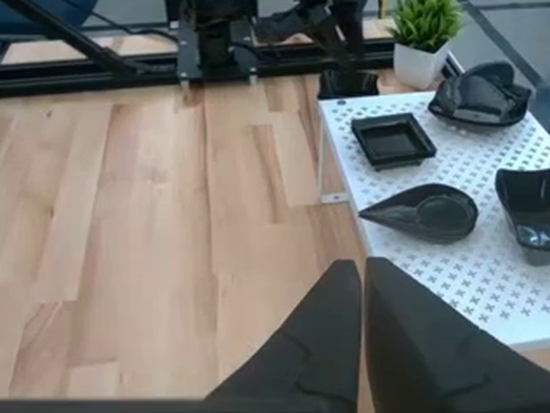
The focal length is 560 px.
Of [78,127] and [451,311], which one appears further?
[78,127]

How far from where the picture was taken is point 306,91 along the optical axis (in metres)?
0.868

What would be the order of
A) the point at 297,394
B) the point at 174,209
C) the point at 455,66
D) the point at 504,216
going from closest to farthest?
the point at 297,394
the point at 504,216
the point at 174,209
the point at 455,66

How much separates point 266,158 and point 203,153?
0.084 m

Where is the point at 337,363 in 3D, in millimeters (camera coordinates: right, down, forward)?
(7, 18, 65)

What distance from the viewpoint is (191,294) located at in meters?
0.588

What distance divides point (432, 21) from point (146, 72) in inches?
17.27

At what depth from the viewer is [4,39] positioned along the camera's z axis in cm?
97.9

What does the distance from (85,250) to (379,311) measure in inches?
23.46

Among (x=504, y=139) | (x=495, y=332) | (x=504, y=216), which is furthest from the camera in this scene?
(x=504, y=139)

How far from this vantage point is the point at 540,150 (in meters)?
0.524

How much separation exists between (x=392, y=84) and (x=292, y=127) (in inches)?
7.77

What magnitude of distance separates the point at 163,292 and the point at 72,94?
0.430 meters

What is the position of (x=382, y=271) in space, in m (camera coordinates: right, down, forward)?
(0.019, 0.011, 0.096)

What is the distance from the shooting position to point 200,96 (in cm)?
86.1

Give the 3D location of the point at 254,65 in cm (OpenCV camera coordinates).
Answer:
(-3.2, -22.7, 89.4)

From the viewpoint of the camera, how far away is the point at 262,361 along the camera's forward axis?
0.066 meters

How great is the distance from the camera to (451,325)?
0.075 m

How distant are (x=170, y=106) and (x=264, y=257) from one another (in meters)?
0.335

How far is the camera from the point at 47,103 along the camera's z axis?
857 millimetres

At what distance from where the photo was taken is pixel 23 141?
789 millimetres

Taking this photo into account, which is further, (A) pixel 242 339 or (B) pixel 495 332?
(A) pixel 242 339

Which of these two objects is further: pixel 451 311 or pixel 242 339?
pixel 242 339
